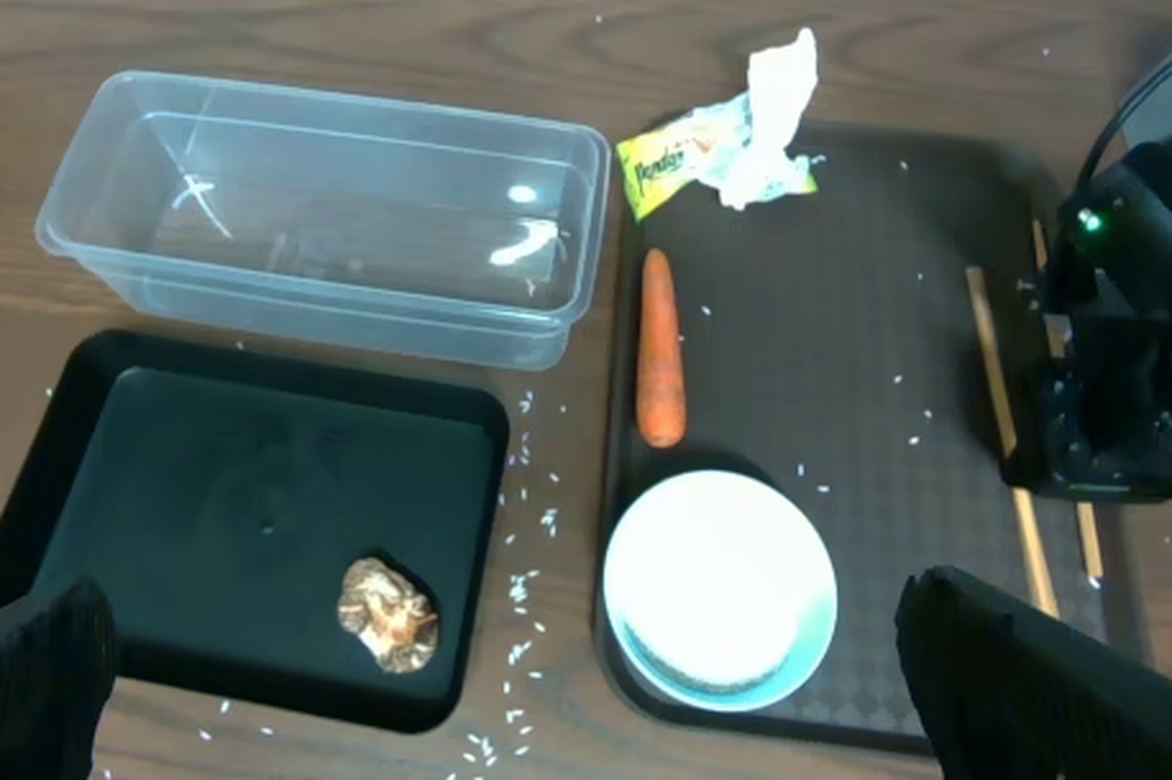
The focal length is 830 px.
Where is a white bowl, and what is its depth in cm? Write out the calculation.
Position in the image: (717, 579)
Opposite edges: (720, 471), (720, 709)
Size in pixels = 709 − 471 = 238 px
Physical size ≈ 12.0 cm
Depth = focal length × physical size ÷ size in pixels = 830 × 12.0 ÷ 238 = 41.8 cm
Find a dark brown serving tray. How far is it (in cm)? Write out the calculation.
Position in the image: (825, 272)
Opposite edges: (611, 419), (996, 447)
Size in pixels = √((996 − 611)² + (447 − 419)²) = 386 px
Physical size ≈ 23.7 cm
Depth = focal length × physical size ÷ size in pixels = 830 × 23.7 ÷ 386 = 51.0 cm
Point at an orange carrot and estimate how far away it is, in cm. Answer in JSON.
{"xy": [661, 374], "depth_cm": 49.9}
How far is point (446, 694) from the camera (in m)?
0.451
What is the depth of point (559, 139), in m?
0.499
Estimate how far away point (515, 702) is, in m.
0.449
